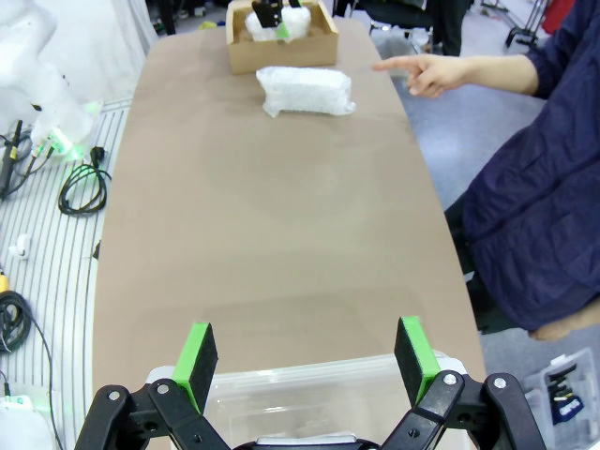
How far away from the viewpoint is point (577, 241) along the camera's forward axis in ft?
1.292

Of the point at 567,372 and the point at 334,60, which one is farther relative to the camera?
the point at 567,372

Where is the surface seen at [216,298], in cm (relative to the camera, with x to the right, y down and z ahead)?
(-12.5, 9.8, 48.7)

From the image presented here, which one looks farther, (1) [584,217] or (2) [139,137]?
(2) [139,137]

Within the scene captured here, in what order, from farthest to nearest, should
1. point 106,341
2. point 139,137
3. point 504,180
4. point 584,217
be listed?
point 139,137 > point 504,180 > point 106,341 > point 584,217

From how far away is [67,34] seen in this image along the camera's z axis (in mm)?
1280

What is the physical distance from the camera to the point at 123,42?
1.504 meters

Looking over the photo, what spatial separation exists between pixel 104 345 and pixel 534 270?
0.713 m

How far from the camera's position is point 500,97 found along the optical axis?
6.824 feet

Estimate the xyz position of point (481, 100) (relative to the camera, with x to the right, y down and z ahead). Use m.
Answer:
(1.257, -0.915, 2.035)

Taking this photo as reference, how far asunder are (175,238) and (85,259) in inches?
12.02

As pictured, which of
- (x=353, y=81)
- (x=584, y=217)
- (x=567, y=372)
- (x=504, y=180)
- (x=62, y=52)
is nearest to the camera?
(x=584, y=217)

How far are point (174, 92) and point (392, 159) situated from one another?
49.7 cm

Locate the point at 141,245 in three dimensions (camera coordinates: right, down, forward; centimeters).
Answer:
(-26.5, 2.2, 52.6)

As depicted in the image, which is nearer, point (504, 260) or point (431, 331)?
point (431, 331)

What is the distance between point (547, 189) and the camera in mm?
437

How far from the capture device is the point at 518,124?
196.7 cm

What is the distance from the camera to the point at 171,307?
1.574 feet

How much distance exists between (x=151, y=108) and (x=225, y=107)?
17.5cm

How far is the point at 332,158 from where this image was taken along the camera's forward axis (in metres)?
0.605

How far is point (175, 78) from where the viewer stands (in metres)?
0.721

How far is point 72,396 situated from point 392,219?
0.702 meters

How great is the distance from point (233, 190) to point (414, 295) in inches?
13.39
